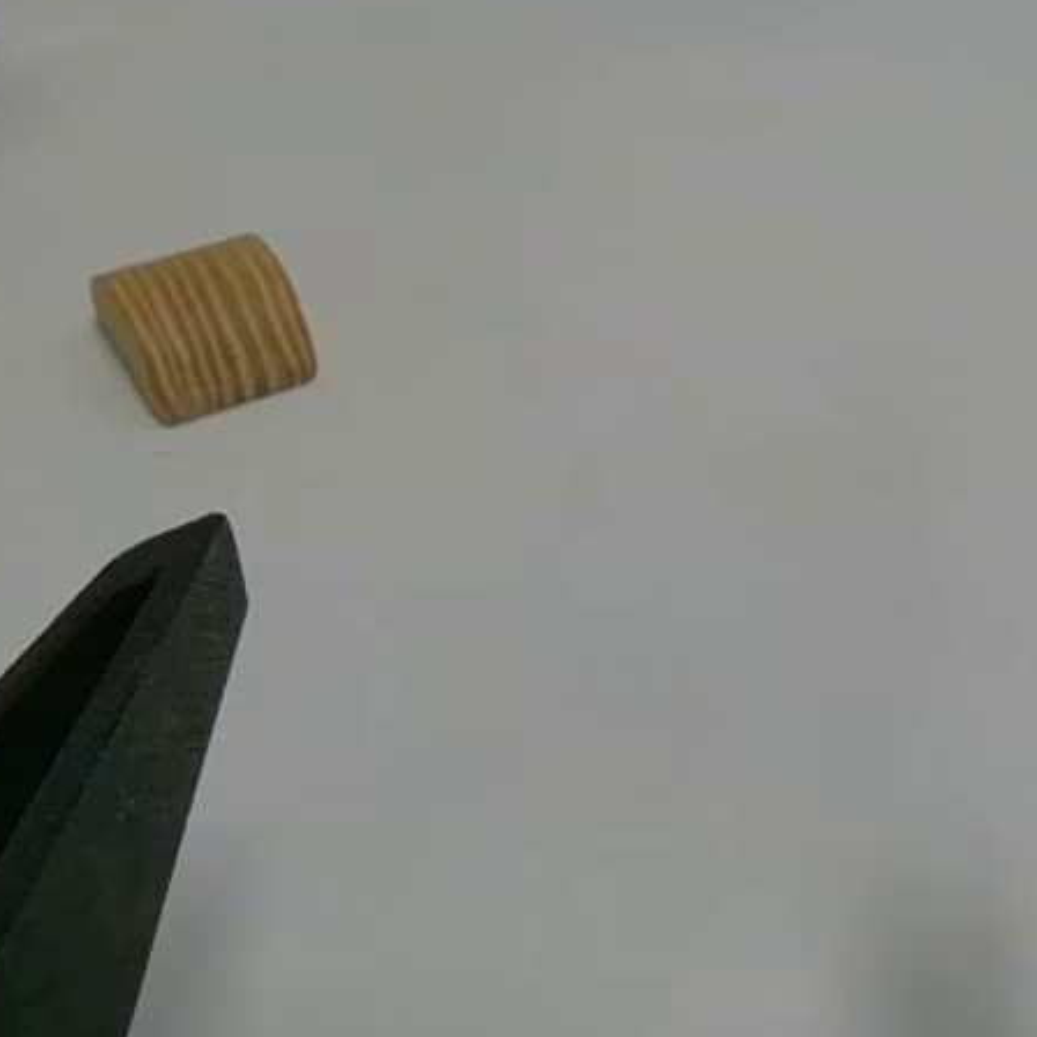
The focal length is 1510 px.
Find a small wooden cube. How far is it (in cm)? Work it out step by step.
Location: (202, 325)
Edges: (120, 355), (294, 299)
Apparent size = √((294 − 120)² + (355 − 299)²) = 183 px
Real size ≈ 3.2 cm
Depth = focal length × real size / apparent size = 1510 × 3.2 / 183 = 26.4 cm
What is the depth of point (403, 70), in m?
0.353
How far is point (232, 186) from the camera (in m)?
0.317
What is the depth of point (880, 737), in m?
0.231
